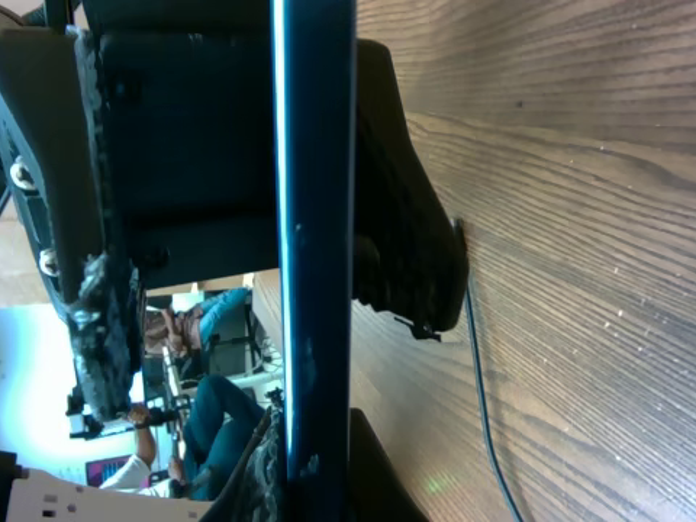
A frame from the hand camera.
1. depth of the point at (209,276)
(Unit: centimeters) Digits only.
14.2
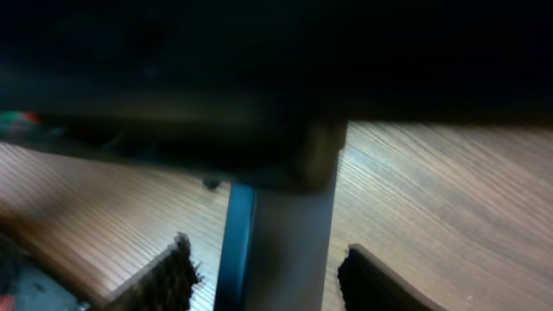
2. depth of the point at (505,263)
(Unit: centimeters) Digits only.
28.3
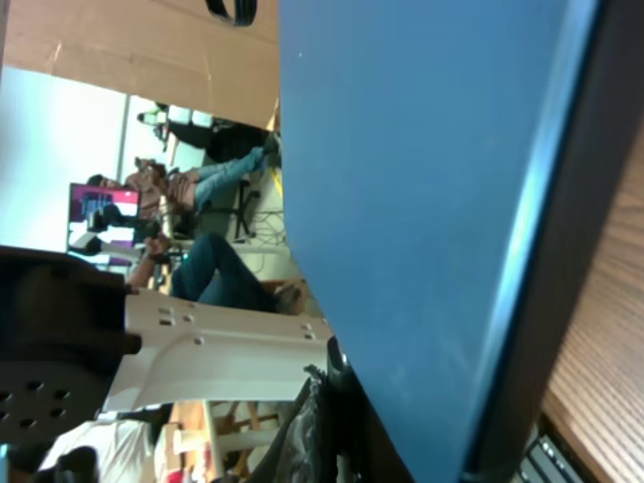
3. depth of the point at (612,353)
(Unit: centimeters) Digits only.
33.8
